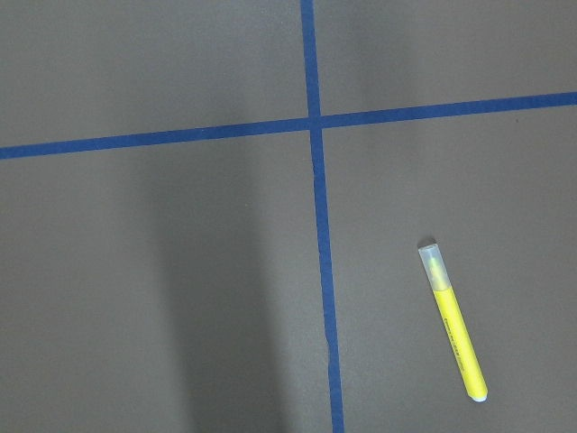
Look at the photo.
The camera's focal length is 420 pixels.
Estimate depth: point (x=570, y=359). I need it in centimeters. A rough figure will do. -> 34 cm
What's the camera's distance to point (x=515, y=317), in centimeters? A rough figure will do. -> 34 cm
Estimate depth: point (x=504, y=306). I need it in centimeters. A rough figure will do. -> 34 cm
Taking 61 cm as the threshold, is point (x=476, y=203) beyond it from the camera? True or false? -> False
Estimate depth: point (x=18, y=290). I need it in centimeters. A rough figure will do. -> 37 cm
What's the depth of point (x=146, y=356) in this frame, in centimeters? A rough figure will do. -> 37 cm
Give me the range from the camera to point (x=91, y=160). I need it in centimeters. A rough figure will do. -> 36 cm
